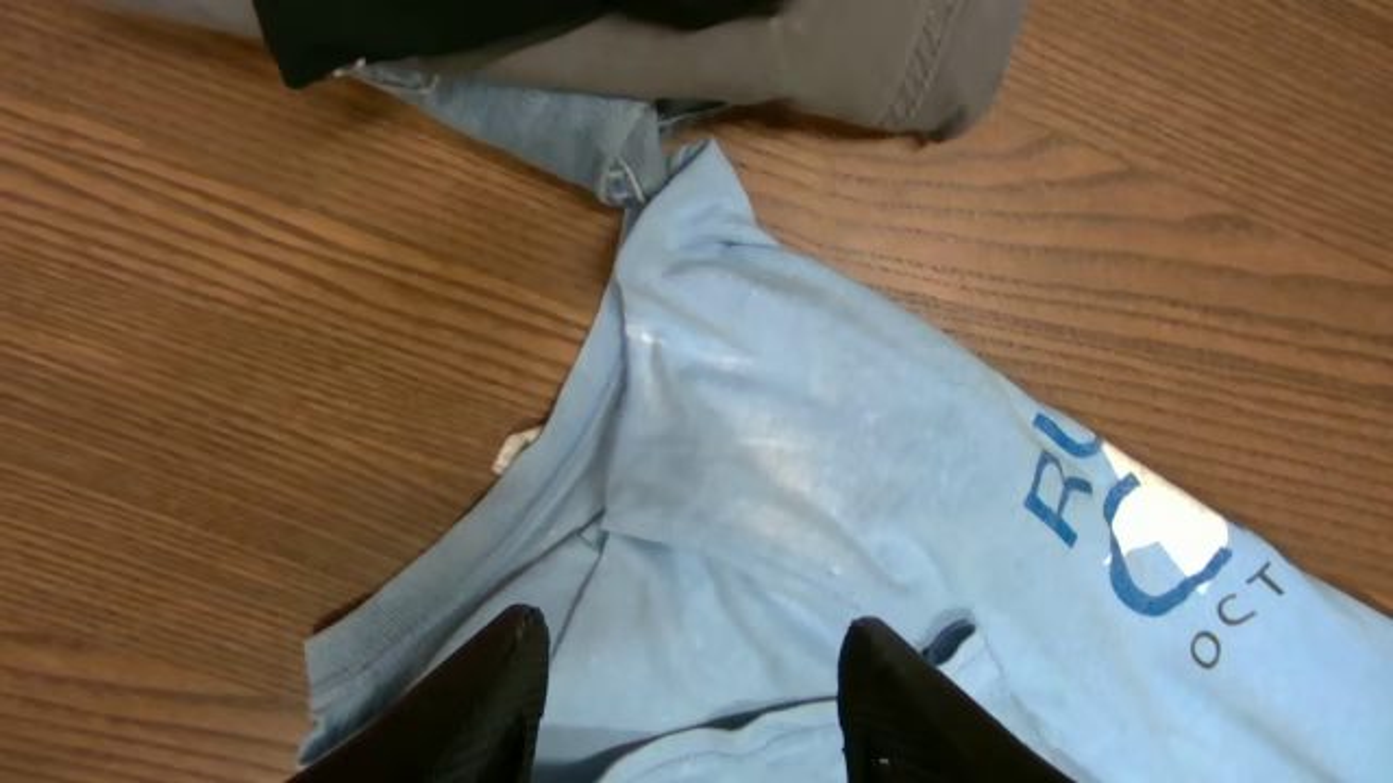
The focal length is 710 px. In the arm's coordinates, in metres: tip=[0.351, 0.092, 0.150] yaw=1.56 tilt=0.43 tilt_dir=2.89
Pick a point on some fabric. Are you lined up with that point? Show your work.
Fabric: at (791, 477)
Spot straight below the gripper: (649, 477)
Error right in the image ~ 0.048 m
Error up in the image ~ 0.001 m
Image right, in the arm's axes = (cos(yaw), sin(yaw)) = (cos(1.56), sin(1.56)) = (0.011, 1.000)
Image up, in the arm's axes = (-sin(yaw), cos(yaw)) = (-1.000, 0.011)
Move = error right * image right + error up * image up = 0.048 * (0.011, 1.000) + 0.001 * (-1.000, 0.011) = (0.000, 0.048) m
New position = tip + move = (0.351, 0.092) + (0.000, 0.048) = (0.351, 0.140) m
Length of the move = sqrt(0.000**2 + 0.048**2) = 0.048 m
Lined up (within 0.02 m)? 0.048 >= 0.02, so no
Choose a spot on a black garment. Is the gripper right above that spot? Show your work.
Black garment: at (321, 33)
Spot straight below the gripper: (649, 477)
Error right in the image ~ -0.080 m
Error up in the image ~ 0.113 m
Image right, in the arm's axes = (cos(yaw), sin(yaw)) = (cos(1.56), sin(1.56)) = (0.011, 1.000)
Image up, in the arm's axes = (-sin(yaw), cos(yaw)) = (-1.000, 0.011)
Move = error right * image right + error up * image up = -0.080 * (0.011, 1.000) + 0.113 * (-1.000, 0.011) = (-0.114, -0.079) m
New position = tip + move = (0.351, 0.092) + (-0.114, -0.079) = (0.237, 0.013) m
Length of the move = sqrt((-0.114)**2 + (-0.079)**2) = 0.139 m
Lined up (within 0.02 m)? 0.139 >= 0.02, so no
